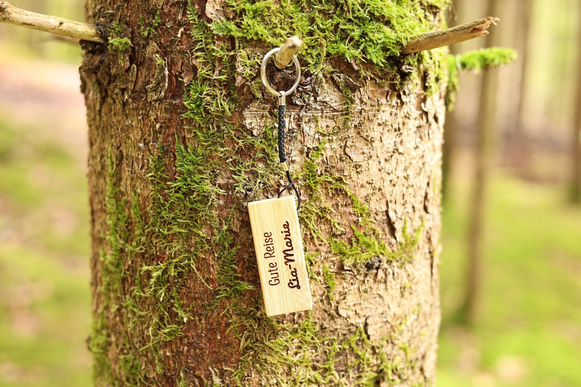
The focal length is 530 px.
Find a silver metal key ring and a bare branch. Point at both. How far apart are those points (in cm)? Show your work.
Silver metal key ring: pixel (267, 80), depth ≈ 27.1 cm
Bare branch: pixel (449, 36), depth ≈ 25.3 cm
Difference in the image plane ≈ 8.9 cm
Depth difference = 27.1 - 25.3 = 1.8 cm
Distance = sqrt(difference in the image plane^2 + depth difference^2) = sqrt(8.9^2 + 1.8^2) = 9.1 cm
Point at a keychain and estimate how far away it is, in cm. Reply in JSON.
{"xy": [280, 228], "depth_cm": 27.8}
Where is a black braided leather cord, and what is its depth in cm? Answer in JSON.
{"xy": [284, 155], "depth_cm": 27.6}
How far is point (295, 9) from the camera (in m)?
0.28
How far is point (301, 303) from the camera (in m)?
0.28
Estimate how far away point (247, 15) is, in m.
0.27
